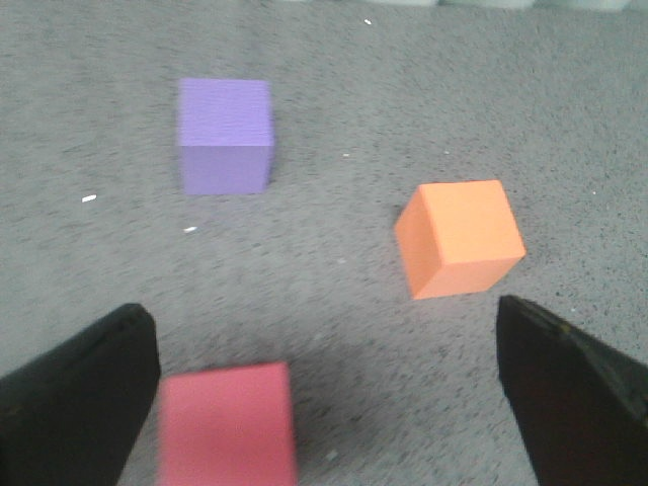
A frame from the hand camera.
the pinkish-red block @ <226, 419> → the orange block @ <458, 233> length	7.0 inches.
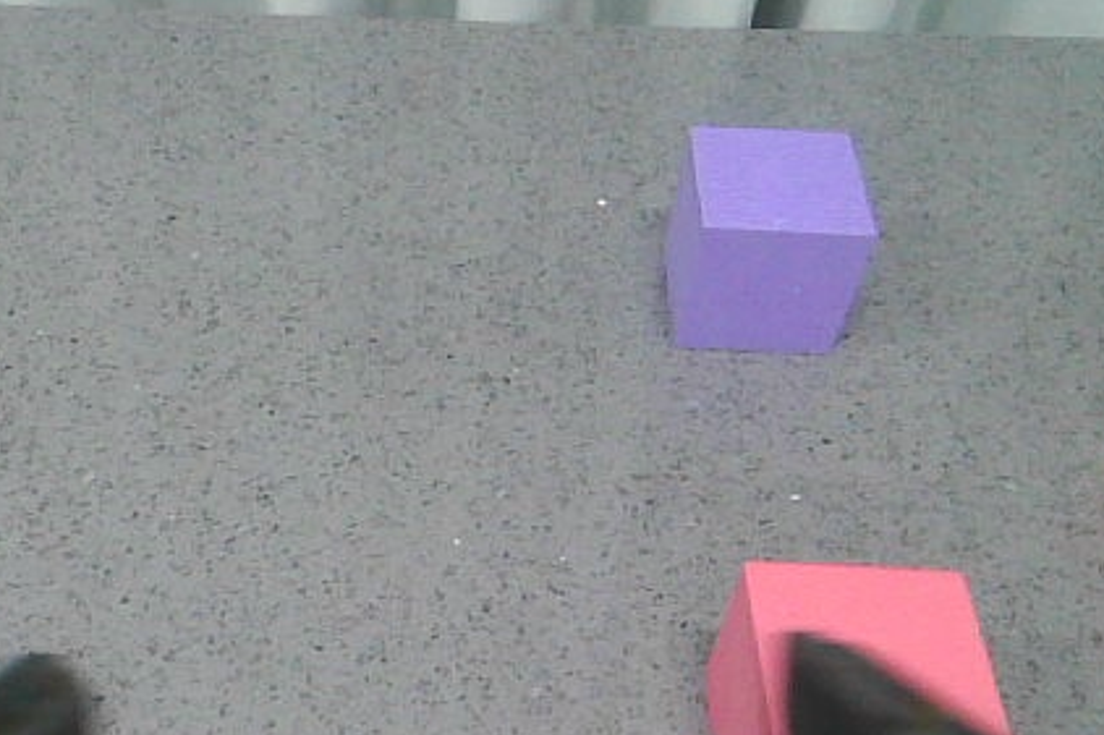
the pinkish-red block @ <911, 618> → the purple block @ <773, 234> length	6.3 inches.
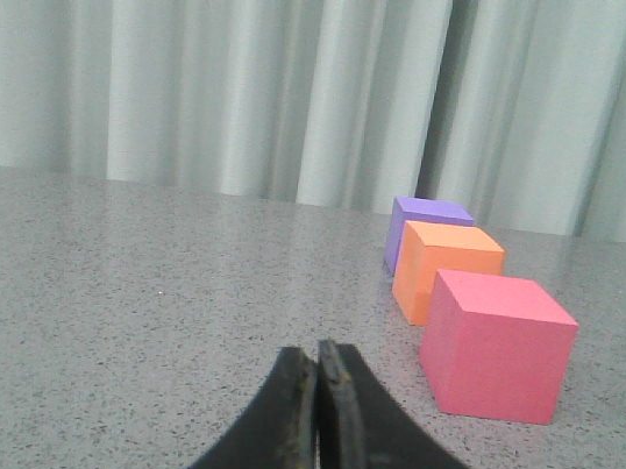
the purple block @ <408, 208> → the pinkish-red block @ <498, 338> length	8.5 inches.
